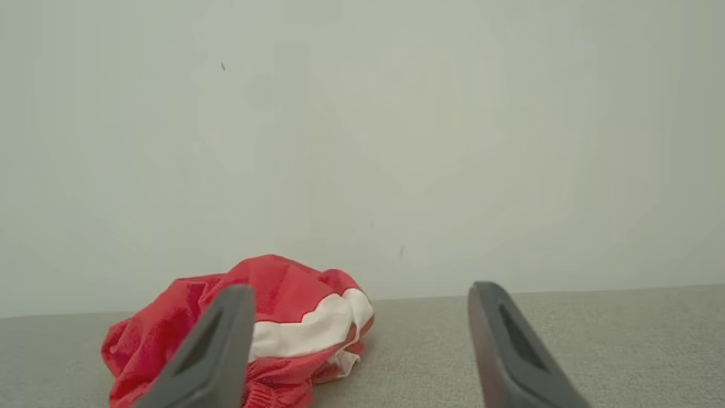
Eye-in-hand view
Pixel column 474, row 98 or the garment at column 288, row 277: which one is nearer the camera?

The garment at column 288, row 277.

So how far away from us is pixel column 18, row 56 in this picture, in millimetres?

Around 741 millimetres.

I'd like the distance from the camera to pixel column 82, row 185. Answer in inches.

Around 30.1 inches.

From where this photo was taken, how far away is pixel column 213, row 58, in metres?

Around 0.682 metres.

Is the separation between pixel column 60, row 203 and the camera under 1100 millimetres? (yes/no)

Yes.

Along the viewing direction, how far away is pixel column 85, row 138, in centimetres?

Around 74.6 centimetres.

